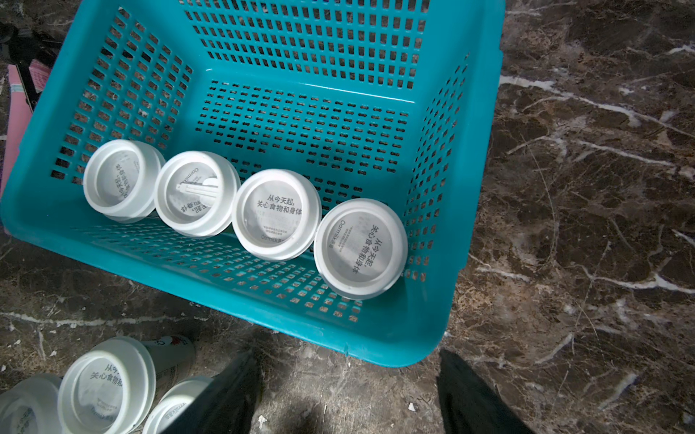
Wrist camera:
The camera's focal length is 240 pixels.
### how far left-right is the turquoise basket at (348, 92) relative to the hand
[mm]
Right by 3mm.

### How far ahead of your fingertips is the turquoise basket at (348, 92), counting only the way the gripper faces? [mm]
About 255mm.

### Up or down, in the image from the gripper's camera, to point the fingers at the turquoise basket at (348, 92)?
Up.

